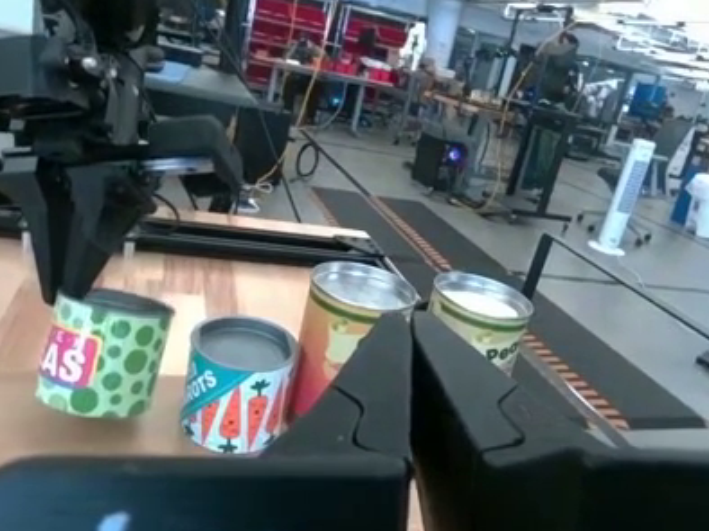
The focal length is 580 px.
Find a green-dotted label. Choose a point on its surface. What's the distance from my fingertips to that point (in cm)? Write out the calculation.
Where the fingertips would meet: pixel (411, 337), depth ~ 10.9 cm
Green-dotted label: pixel (107, 366), depth ~ 31.1 cm
Forward = object depth - fingertip depth = 31.1 - 10.9 = 20.2 cm
Right of the fingertips ~ -14.4 cm
Down from the fingertips ~ 5.0 cm
Distance = sqrt(forward**2 + right**2 + down**2) = sqrt(20.2**2 + (-14.4)**2 + 5.0**2) = 25.3 cm
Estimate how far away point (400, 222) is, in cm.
427.6
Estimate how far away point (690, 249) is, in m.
5.139
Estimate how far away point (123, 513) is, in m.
0.035
